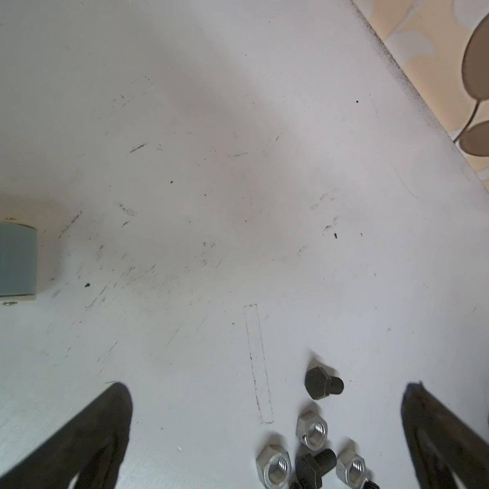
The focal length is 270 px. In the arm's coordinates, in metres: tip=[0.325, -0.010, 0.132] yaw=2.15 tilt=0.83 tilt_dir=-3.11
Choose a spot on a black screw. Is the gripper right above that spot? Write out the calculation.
Black screw: pixel (322, 383)
Where the gripper would land: (181, 353)
Error right in the image ≈ 0.114 m
Error up in the image ≈ -0.028 m
Image right, in the arm's axes = (cos(yaw), sin(yaw)) = (cos(2.15), sin(2.15)) = (-0.547, 0.837)
Image up, in the arm's axes = (-sin(yaw), cos(yaw)) = (-0.837, -0.547)
Move = error right × image right + error up × image up = 0.114 × (-0.547, 0.837) + (-0.028) × (-0.837, -0.547) = (-0.039, 0.111) m
New position = tip + move = (0.325, -0.010) + (-0.039, 0.111) = (0.286, 0.101) m
Distance to move = √((-0.039)² + 0.111²) = 0.118 m
Lined up (within 0.02 m)? 0.118 ≥ 0.02, so no
